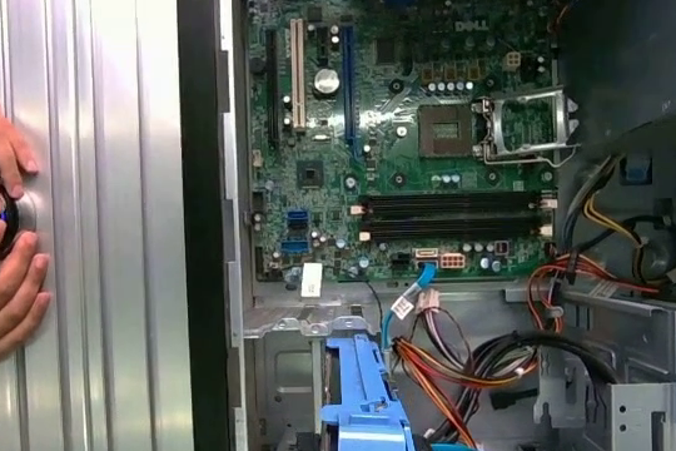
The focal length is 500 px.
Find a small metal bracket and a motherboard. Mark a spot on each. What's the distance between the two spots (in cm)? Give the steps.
Small metal bracket: pixel (647, 434), depth: about 25.6 cm
Motherboard: pixel (411, 114), depth: about 39.8 cm
Difference across the image: about 23.3 cm
Depth difference = 39.8 - 25.6 = 14.2 cm
Distance = sqrt(difference across the image^2 + depth difference^2) = sqrt(23.3^2 + 14.2^2) = 27.3 cm
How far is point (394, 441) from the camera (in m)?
0.125
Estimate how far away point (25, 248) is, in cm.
41.3
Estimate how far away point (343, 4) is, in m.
0.397
